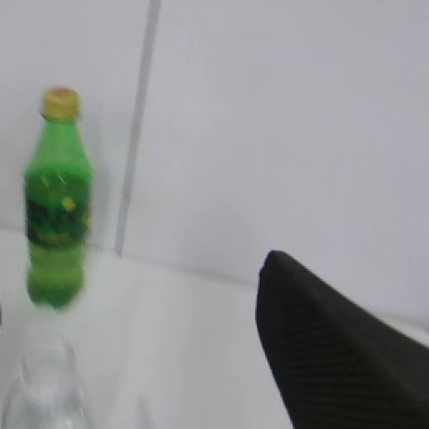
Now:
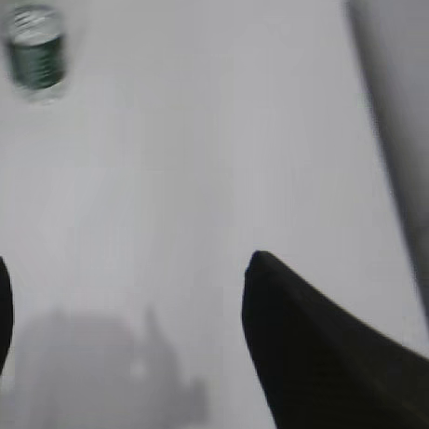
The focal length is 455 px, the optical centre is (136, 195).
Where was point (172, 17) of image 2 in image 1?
hidden
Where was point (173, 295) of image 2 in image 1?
out of view
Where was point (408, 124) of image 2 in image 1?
out of view
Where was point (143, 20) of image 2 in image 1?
[236, 332]
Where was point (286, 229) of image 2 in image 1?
out of view
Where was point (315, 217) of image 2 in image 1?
out of view
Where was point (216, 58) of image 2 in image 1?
hidden
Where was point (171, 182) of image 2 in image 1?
out of view
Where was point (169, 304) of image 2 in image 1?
out of view
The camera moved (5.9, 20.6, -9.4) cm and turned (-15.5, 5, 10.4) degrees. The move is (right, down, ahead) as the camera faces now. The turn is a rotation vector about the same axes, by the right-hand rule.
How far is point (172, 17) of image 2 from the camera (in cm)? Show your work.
In image 1: hidden, so can't triangulate
Depth by eye ≈ 56.5 cm
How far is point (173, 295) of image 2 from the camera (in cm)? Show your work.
In image 1: out of view, so can't triangulate
Depth by eye ≈ 36.1 cm
